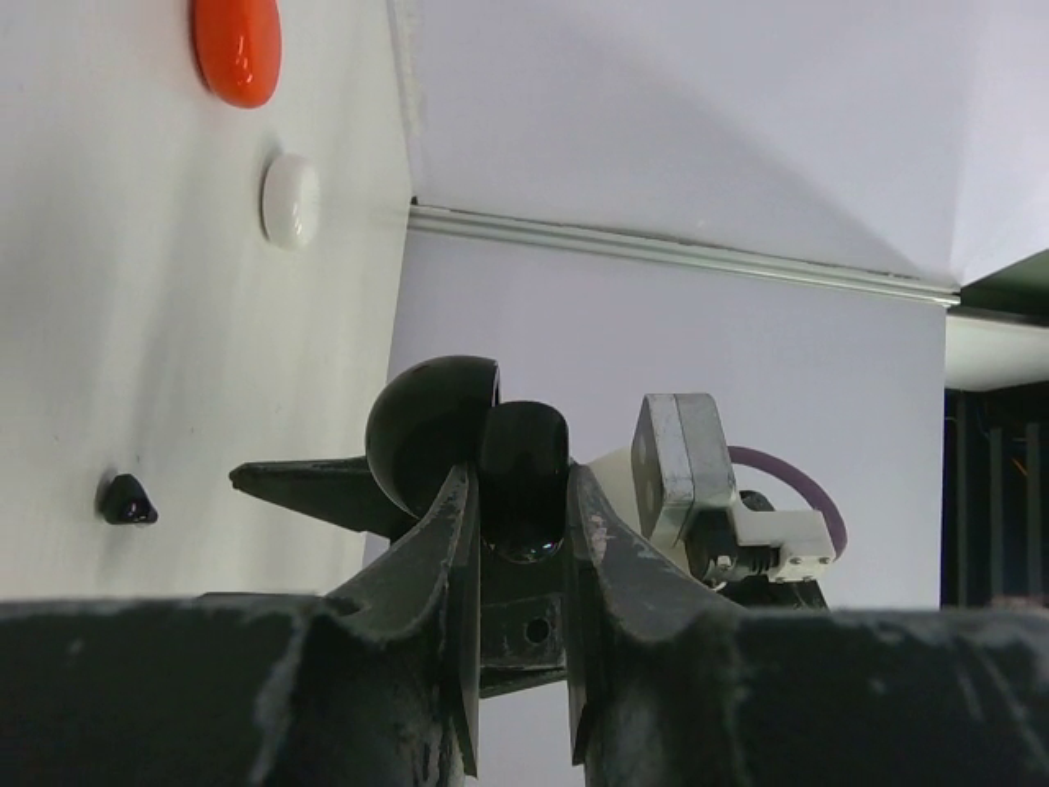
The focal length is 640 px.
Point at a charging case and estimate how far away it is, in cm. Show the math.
Position in the image: (525, 443)
Opposite edges: (523, 402), (523, 563)
Apparent span = 563 - 402 = 161 px
True span: about 3.4 cm
Distance = focal length * true span / apparent span = 640 * 3.4 / 161 = 13.5 cm
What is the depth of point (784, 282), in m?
1.059
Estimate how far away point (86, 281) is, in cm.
17.9
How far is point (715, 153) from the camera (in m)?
0.771
